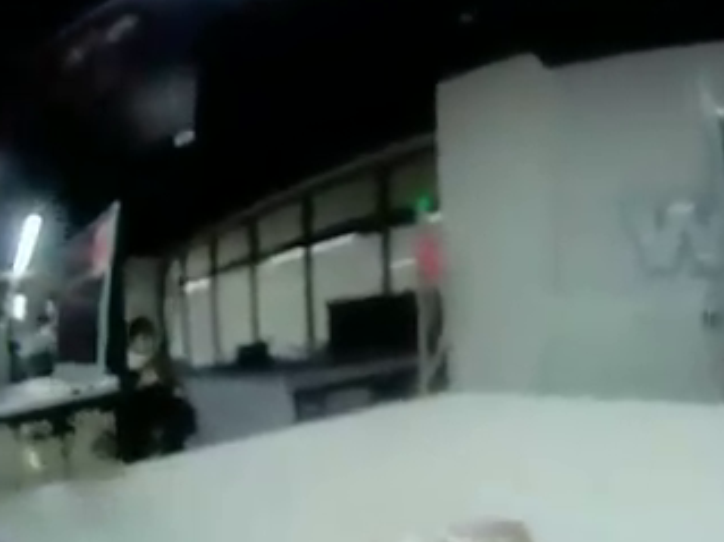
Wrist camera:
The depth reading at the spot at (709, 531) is 27 cm.
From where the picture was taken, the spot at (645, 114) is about 265 cm away.
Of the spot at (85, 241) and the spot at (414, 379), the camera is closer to the spot at (85, 241).
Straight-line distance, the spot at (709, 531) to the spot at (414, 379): 286 cm.
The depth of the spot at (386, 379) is 289 cm.
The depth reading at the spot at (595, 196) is 283 cm.
